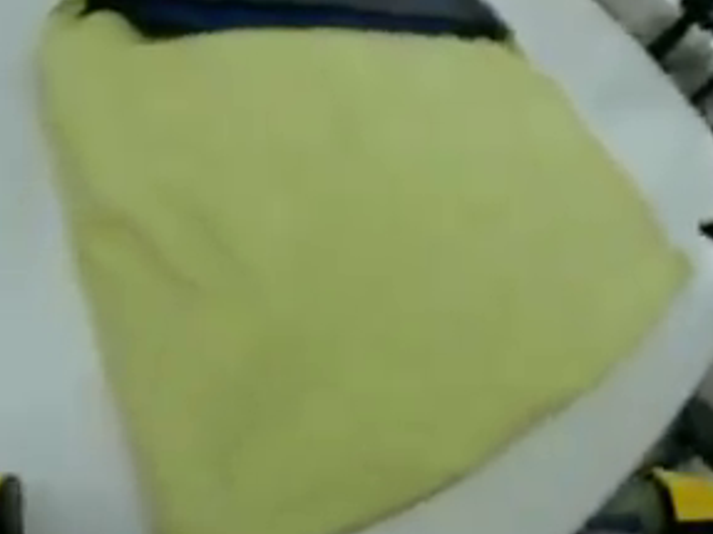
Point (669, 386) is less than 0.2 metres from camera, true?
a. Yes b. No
b.
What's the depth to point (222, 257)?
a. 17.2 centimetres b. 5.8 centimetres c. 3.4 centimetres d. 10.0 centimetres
a.
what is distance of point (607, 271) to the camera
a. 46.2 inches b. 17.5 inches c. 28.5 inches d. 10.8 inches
d.
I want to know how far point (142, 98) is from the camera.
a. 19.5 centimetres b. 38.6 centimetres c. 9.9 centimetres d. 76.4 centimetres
a.
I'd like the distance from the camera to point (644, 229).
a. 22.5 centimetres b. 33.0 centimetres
b.
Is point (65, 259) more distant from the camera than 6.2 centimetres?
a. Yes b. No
a.
